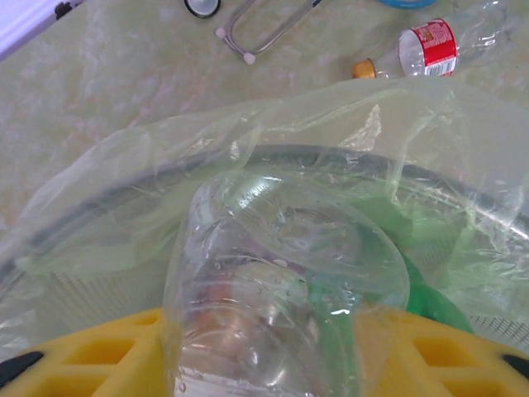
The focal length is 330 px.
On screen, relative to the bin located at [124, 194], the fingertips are lower.
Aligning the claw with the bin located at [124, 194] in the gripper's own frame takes 4.8cm to the left and 2.1cm up.
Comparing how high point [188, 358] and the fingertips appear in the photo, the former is lower.
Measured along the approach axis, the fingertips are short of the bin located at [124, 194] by 2.5cm.
